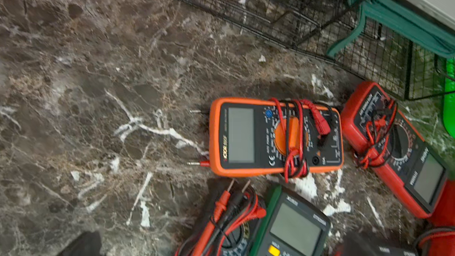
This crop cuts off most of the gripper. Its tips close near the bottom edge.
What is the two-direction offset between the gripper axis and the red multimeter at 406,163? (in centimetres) In the gripper's own frame, pointing the fingers straight at the red multimeter at 406,163 calls for a shift of 25.9 cm to the right and 14.2 cm down.
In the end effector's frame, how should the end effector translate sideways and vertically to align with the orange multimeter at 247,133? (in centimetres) The sideways and vertical offset from the gripper's axis to the orange multimeter at 247,133 is 3.0 cm to the right and 6.9 cm down.
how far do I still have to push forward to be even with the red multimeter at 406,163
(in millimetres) Ignoring sideways offset, the red multimeter at 406,163 is ahead of the fingertips along the gripper's pointing direction by 216 mm.
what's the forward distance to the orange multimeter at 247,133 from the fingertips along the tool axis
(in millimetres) The fingertips would draw even with the orange multimeter at 247,133 after a forward move of 176 mm.
